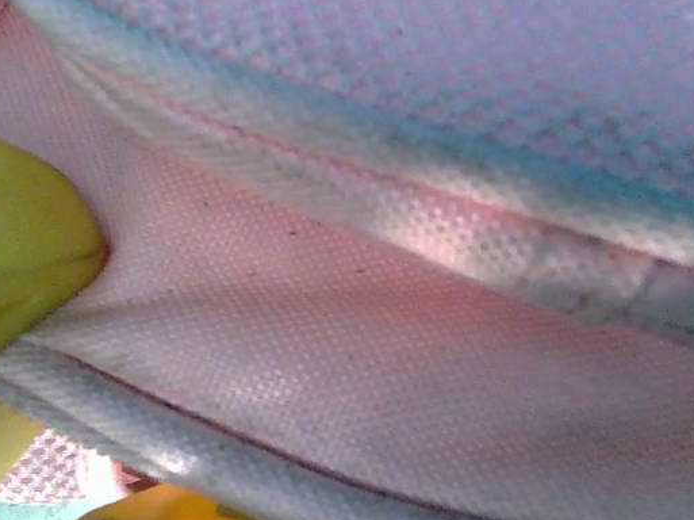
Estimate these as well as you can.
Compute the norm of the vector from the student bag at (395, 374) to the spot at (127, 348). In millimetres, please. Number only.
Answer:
28
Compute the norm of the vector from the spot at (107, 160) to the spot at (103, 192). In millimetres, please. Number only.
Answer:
4
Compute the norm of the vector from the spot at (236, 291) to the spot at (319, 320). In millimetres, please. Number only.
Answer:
10
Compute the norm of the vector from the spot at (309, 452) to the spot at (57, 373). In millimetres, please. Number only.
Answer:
27
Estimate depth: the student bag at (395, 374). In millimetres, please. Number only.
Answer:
57
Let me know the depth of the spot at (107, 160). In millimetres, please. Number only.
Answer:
63
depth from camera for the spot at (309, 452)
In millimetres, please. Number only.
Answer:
56
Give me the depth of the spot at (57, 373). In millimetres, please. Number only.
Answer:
53
